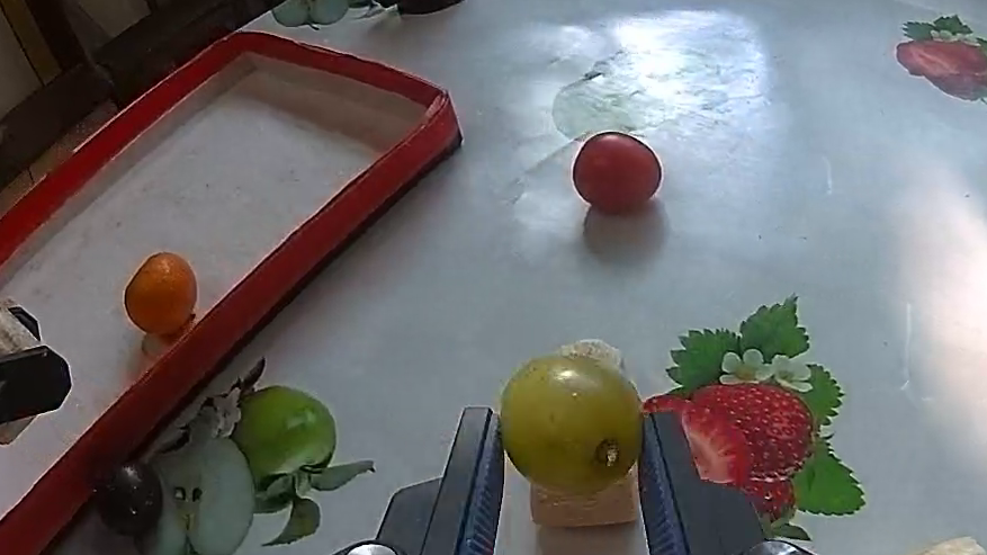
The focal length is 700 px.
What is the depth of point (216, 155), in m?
0.36
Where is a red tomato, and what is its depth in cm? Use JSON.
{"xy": [618, 169], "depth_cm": 26.8}
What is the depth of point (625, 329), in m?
0.24
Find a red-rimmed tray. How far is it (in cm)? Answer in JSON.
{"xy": [268, 149], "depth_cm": 35.0}
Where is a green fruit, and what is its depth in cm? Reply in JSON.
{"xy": [568, 418], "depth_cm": 11.7}
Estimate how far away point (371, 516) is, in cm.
20.4
